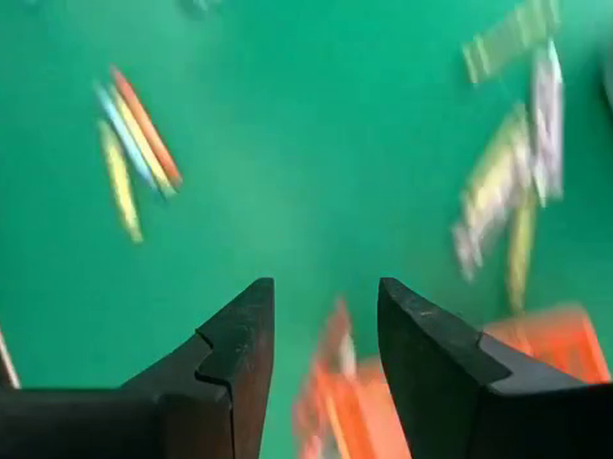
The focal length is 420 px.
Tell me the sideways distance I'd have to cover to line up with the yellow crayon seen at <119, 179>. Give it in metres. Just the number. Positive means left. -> +0.142
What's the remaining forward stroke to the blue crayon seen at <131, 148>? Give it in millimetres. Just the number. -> 221
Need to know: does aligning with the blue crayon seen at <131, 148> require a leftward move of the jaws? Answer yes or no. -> yes
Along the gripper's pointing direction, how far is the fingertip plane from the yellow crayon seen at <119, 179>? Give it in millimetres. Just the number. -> 213
